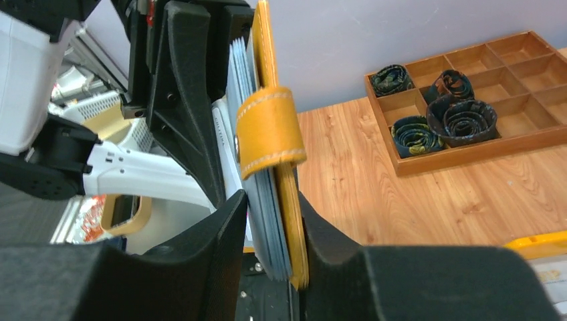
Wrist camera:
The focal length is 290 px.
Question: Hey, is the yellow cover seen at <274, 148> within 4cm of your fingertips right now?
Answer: no

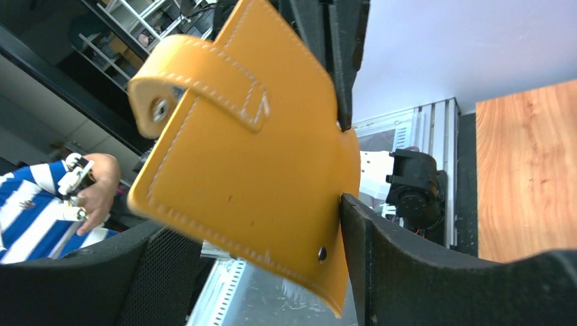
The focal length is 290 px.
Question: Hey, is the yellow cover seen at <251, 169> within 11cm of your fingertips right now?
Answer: yes

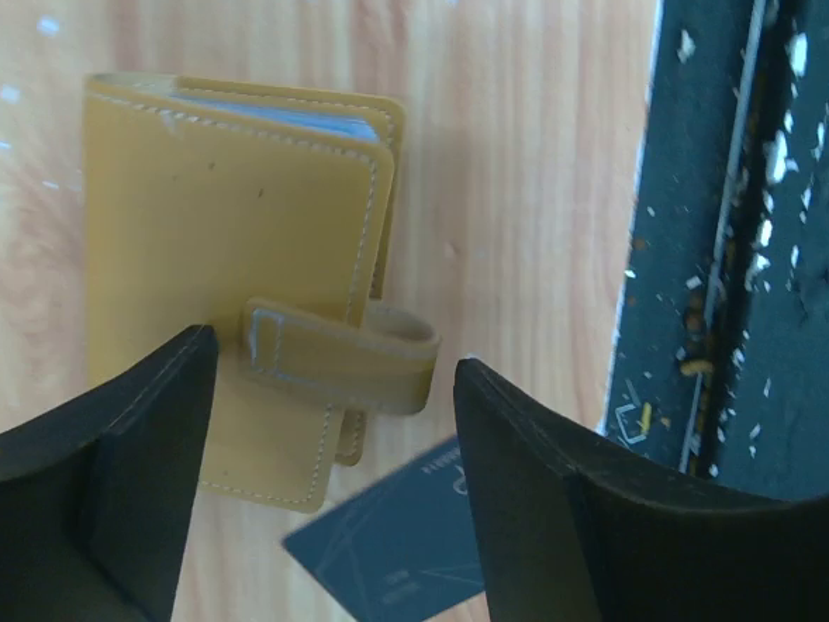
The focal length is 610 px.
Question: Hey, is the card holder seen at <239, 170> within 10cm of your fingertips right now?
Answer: yes

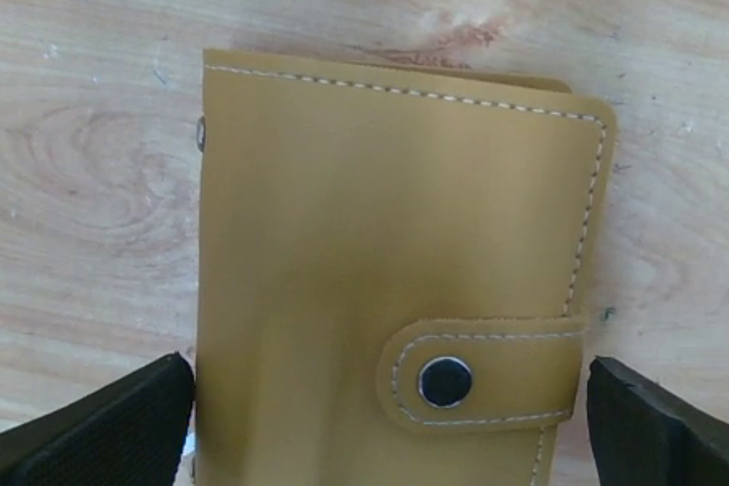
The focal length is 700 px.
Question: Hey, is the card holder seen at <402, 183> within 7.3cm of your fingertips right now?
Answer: yes

